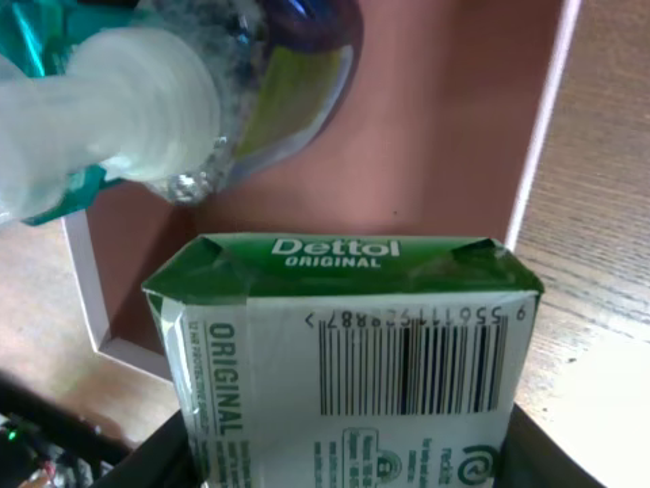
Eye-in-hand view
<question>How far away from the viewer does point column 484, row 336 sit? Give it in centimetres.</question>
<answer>5.8 cm</answer>
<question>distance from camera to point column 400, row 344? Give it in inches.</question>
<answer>2.3 in</answer>
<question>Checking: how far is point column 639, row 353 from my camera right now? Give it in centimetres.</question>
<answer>21.8 cm</answer>
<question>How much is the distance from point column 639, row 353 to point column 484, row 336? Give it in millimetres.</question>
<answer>216 mm</answer>
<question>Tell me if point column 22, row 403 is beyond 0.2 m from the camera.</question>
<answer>Yep</answer>
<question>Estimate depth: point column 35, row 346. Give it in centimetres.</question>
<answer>45.2 cm</answer>
